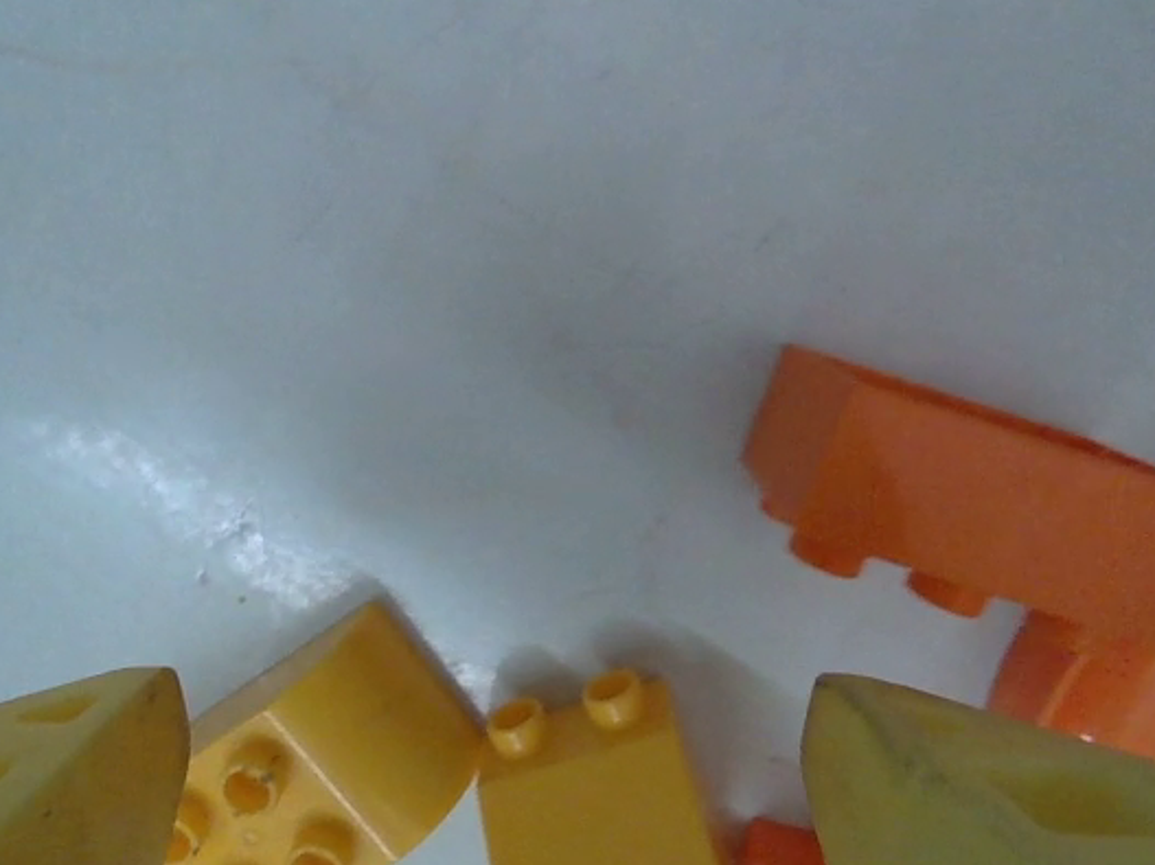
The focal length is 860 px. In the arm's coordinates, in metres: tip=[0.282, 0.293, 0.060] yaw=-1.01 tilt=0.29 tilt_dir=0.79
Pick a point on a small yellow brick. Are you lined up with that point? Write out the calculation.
Small yellow brick: pixel (601, 811)
Going straight down, the gripper lands at: (516, 563)
Error right in the picture ≈ 0.014 m
Error up in the picture ≈ -0.029 m
Picture right, in the arm's axes = (cos(yaw), sin(yaw)) = (cos(-1.01), sin(-1.01)) = (0.532, -0.847)
Picture up, in the arm's axes = (-sin(yaw), cos(yaw)) = (0.847, 0.532)
Move = error right · picture right + error up · picture up = 0.014 · (0.532, -0.847) + (-0.029) · (0.847, 0.532) = (-0.017, -0.027) m
New position = tip + move = (0.282, 0.293) + (-0.017, -0.027) = (0.265, 0.266) m
Length of the move = √((-0.017)² + (-0.027)²) = 0.032 m
Lined up (within 0.02 m)? 0.032 ≥ 0.02, so no
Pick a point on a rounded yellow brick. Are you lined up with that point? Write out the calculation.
Rounded yellow brick: pixel (305, 778)
Going straight down, the gripper lands at: (516, 563)
Error right in the picture ≈ -0.030 m
Error up in the picture ≈ -0.027 m
Picture right, in the arm's axes = (cos(yaw), sin(yaw)) = (cos(-1.01), sin(-1.01)) = (0.532, -0.847)
Picture up, in the arm's axes = (-sin(yaw), cos(yaw)) = (0.847, 0.532)
Move = error right · picture right + error up · picture up = -0.030 · (0.532, -0.847) + (-0.027) · (0.847, 0.532) = (-0.039, 0.011) m
New position = tip + move = (0.282, 0.293) + (-0.039, 0.011) = (0.243, 0.304) m
Length of the move = √((-0.039)² + 0.011²) = 0.041 m
Lined up (within 0.02 m)? 0.041 ≥ 0.02, so no
